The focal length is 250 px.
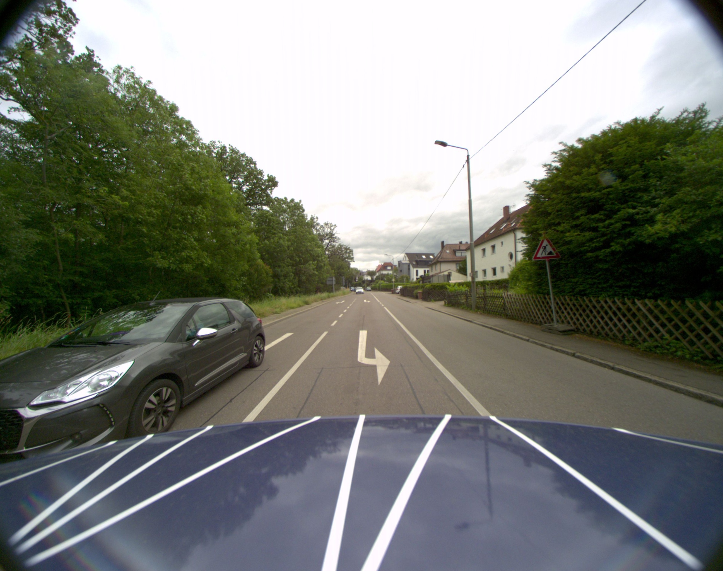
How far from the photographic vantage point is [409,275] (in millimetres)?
79086

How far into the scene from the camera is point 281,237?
3032 centimetres

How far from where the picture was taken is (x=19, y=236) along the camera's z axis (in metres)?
8.34

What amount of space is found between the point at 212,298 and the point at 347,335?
45.9 feet

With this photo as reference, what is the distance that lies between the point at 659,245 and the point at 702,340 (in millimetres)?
2033

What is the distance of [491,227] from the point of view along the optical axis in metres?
37.6

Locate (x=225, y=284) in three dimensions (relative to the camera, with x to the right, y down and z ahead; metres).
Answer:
(-10.17, -0.26, 18.82)

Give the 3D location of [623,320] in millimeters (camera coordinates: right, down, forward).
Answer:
(6187, 754, 6032)

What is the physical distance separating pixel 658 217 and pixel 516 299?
5.29 metres

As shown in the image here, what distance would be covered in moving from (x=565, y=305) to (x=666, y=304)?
6.94ft

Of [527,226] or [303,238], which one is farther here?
[303,238]

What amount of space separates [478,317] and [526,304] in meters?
2.99

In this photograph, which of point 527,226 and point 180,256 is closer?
point 527,226

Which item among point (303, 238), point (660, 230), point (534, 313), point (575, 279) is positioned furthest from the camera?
point (303, 238)

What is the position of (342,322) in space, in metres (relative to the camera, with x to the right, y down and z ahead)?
(-0.96, 1.62, 11.95)

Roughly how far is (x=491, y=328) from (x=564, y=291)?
2.52 m

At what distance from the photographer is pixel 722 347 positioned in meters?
4.14

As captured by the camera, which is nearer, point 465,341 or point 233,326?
point 233,326

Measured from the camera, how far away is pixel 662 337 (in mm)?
4950

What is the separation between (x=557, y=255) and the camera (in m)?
7.29

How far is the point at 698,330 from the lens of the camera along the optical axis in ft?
15.3

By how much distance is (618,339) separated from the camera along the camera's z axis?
6.28 m

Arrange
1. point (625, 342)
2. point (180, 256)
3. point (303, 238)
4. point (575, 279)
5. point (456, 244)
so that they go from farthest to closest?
point (456, 244) → point (303, 238) → point (180, 256) → point (575, 279) → point (625, 342)
